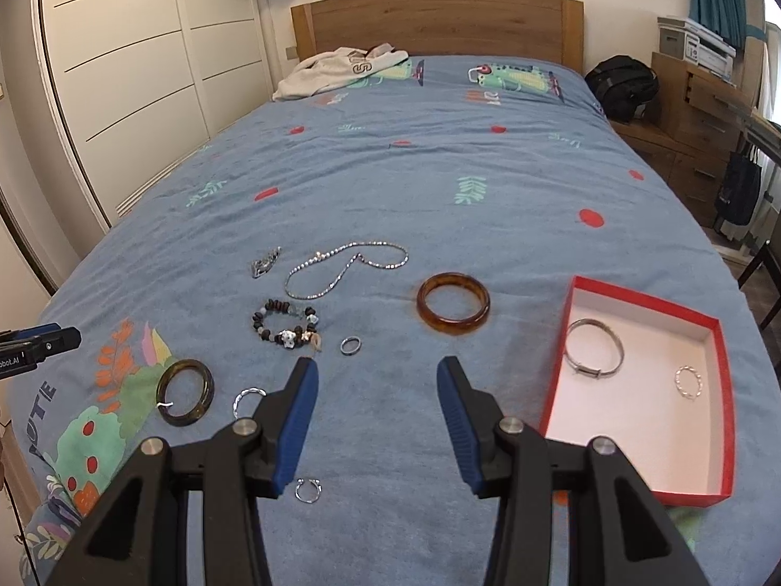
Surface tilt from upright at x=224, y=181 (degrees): 90
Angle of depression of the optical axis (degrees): 47
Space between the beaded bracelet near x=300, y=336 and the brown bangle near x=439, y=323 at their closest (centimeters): 10
